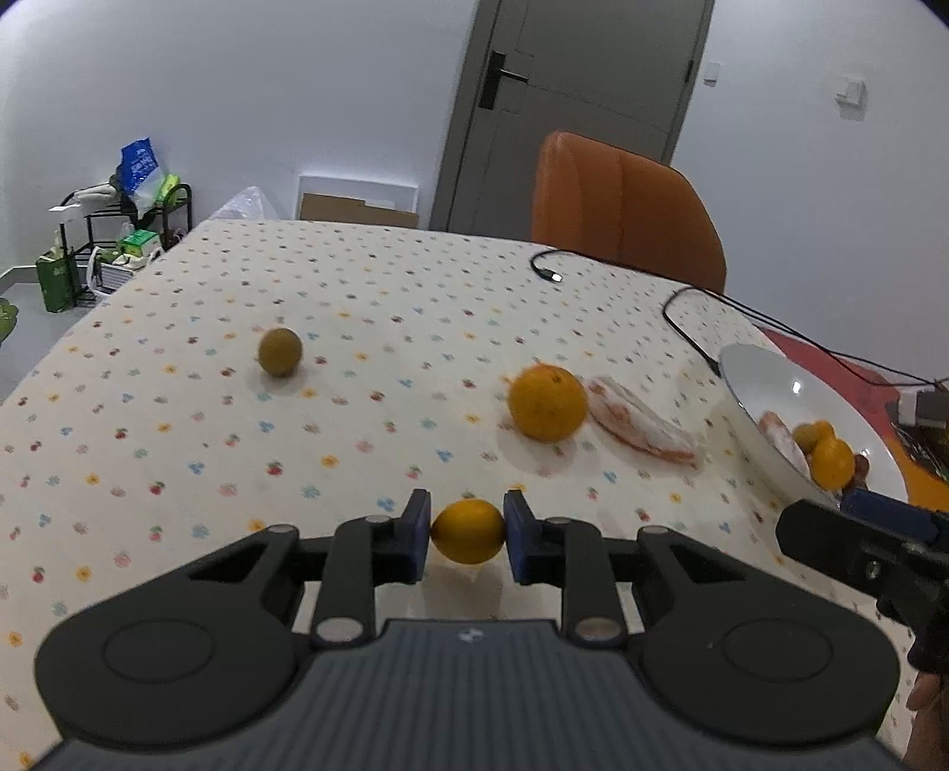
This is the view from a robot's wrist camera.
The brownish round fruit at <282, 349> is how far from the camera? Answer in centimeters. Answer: 22.3 cm
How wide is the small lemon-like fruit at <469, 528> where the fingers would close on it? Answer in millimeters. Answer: 21 mm
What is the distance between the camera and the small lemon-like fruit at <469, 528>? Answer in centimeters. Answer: 12.9 cm
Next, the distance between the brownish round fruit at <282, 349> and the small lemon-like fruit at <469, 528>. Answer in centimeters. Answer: 15.3 cm
